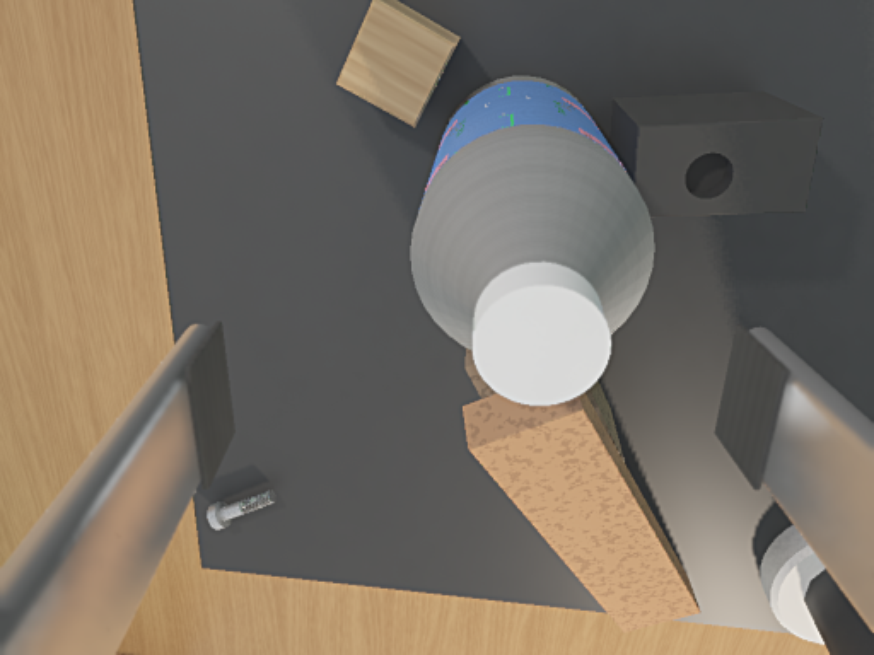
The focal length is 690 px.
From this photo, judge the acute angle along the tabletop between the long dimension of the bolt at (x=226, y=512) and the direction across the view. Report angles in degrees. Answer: 27
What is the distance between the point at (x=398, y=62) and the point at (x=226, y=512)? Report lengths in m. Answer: 0.27
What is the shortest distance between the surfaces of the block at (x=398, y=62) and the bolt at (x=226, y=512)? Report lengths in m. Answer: 0.23
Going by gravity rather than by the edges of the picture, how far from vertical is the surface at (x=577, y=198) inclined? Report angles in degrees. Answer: 32
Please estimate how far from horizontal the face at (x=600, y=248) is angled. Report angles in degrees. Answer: 58
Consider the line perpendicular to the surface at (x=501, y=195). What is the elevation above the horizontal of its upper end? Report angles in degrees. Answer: 32
